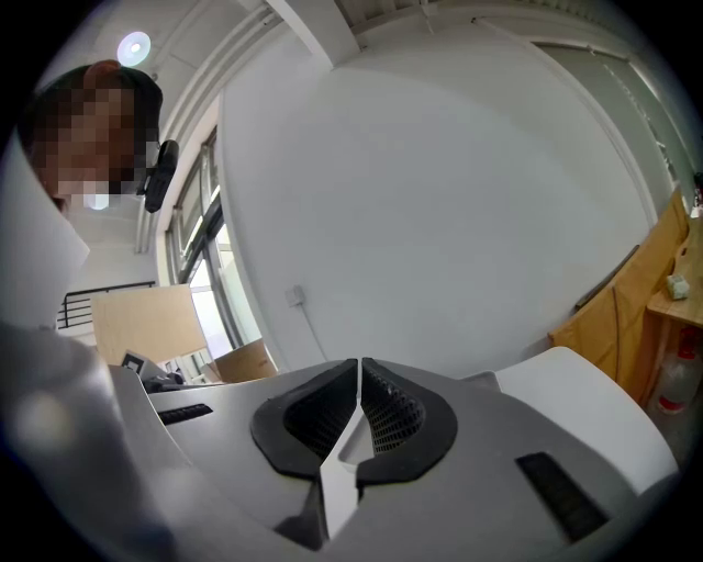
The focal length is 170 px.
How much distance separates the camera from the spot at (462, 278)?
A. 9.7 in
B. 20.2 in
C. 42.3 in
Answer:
B. 20.2 in
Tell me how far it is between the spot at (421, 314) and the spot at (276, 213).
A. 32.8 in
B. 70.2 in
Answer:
A. 32.8 in
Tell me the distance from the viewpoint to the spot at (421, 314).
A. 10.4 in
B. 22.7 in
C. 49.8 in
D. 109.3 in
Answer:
B. 22.7 in
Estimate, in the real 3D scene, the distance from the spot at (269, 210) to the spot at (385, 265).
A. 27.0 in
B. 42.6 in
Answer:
A. 27.0 in
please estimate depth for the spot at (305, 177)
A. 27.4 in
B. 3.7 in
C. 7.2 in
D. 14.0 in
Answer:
A. 27.4 in
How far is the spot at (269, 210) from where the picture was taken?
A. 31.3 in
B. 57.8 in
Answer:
A. 31.3 in
